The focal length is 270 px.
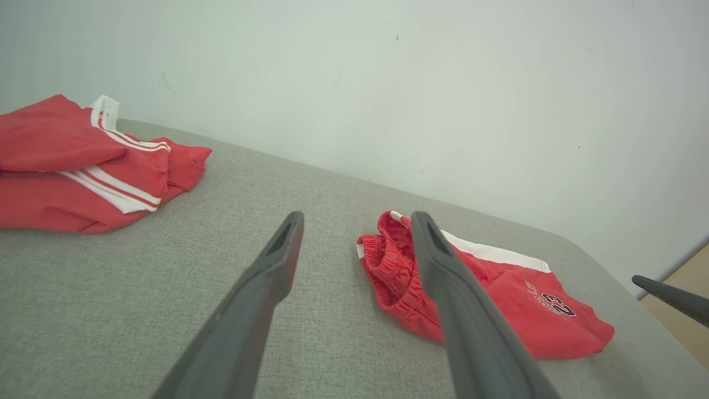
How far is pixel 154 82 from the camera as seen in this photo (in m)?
0.498

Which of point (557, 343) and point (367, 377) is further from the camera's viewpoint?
point (557, 343)

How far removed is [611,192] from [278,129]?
94.9 cm

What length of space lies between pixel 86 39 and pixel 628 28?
1.086 meters

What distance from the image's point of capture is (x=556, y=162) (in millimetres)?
694

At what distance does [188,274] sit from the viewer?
0.674 ft

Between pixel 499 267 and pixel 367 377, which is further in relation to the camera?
pixel 499 267

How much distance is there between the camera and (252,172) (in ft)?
1.170

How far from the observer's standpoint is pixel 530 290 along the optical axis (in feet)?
1.069

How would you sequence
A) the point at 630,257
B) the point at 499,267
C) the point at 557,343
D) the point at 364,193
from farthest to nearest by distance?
the point at 630,257 → the point at 364,193 → the point at 499,267 → the point at 557,343

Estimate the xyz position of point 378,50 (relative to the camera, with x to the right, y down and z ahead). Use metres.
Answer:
(0.048, -0.270, 0.518)

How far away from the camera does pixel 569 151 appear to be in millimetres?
683

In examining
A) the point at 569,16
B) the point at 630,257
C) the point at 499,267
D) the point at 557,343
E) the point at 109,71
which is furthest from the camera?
the point at 630,257

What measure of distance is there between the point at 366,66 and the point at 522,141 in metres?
0.422

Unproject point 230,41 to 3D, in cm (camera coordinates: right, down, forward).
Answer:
(-22.2, -26.9, 48.2)

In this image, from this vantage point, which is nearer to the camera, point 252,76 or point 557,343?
point 557,343

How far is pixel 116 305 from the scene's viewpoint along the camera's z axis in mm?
172

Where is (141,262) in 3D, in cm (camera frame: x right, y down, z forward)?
(-16.1, 5.5, 20.1)

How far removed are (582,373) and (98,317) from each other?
424 millimetres

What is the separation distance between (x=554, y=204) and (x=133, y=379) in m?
0.939

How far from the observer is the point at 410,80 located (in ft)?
1.808

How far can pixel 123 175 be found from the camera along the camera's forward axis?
21.8cm

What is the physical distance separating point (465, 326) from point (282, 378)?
161mm
